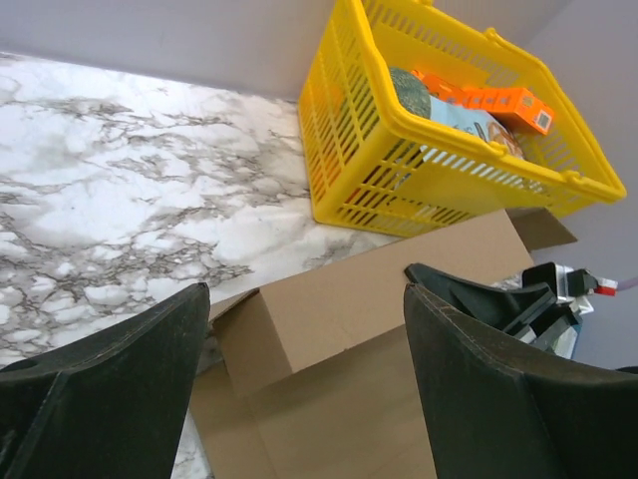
Estimate the distance from the camera to the spot at column 380, row 57. (in cm) No need to be exact.
=> 42 centimetres
Estimate the distance from the camera to the spot at column 321, row 307. (in cm) No need to be exact.
=> 26 centimetres
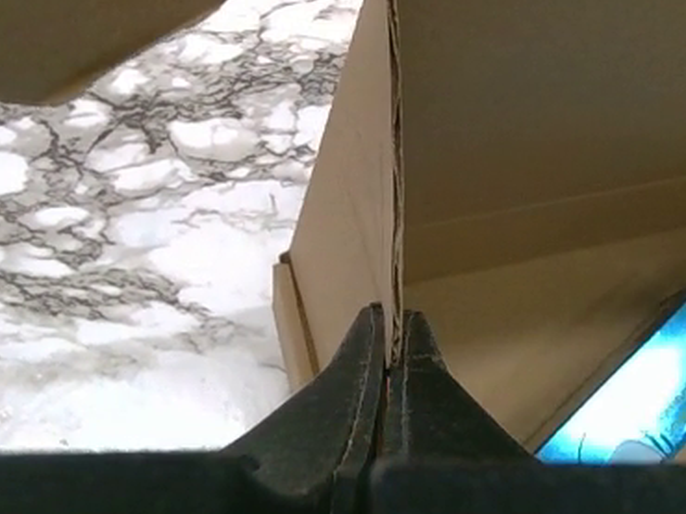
Estimate the distance from the camera to the spot at column 178, row 192. (in cm) No need to be exact.
=> 33 centimetres
Estimate the distance from the camera to the spot at column 88, row 145. (in cm) No need to be exact.
=> 34 centimetres
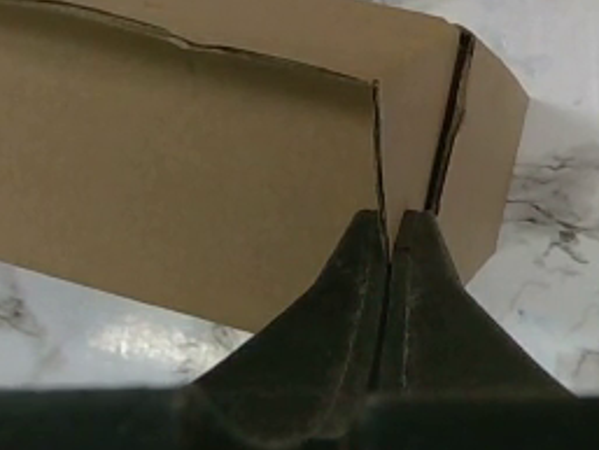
Estimate the distance from the camera to the spot at column 287, row 227. (in cm) No need to be exact.
=> 17 centimetres
Estimate the distance from the camera to the spot at column 71, row 259. (in cm) No need to be exact.
=> 19 centimetres
